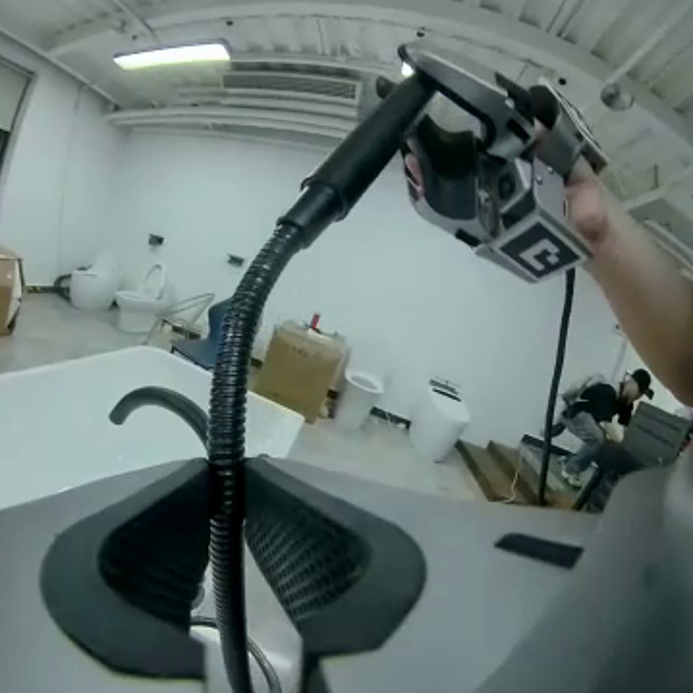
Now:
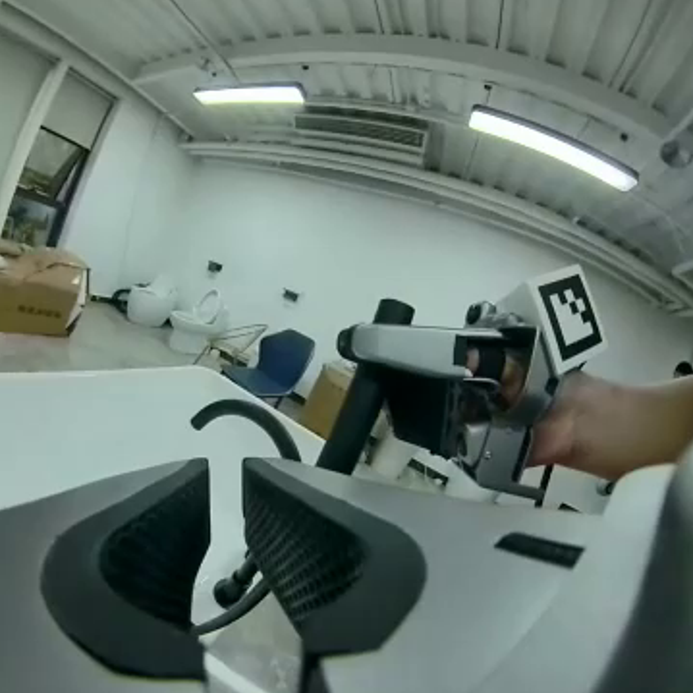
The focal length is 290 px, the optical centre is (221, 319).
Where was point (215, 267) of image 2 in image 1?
[156, 240]
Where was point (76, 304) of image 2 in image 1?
[12, 298]
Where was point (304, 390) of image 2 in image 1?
[259, 354]
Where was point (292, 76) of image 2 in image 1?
[216, 33]
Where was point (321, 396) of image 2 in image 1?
[276, 358]
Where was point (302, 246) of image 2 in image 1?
[242, 208]
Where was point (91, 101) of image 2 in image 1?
[7, 79]
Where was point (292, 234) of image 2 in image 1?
[231, 198]
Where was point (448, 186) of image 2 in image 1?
hidden
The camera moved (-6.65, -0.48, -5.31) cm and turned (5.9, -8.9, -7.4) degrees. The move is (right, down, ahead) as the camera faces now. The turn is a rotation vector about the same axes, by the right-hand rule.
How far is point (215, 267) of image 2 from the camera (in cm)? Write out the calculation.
Match in image 1: (156, 240)
Lens distortion: small
With the camera's turn undone = (156, 240) rotated by (-5.9, 8.9, 7.4) degrees = (211, 268)
Shift in x = 211 - 215 = -4 px, too small to triangulate
Depth ≈ 384.9 cm
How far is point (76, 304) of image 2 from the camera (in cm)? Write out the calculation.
Match in image 1: (12, 298)
Lens distortion: too large to triangulate
Depth ≈ 225.9 cm
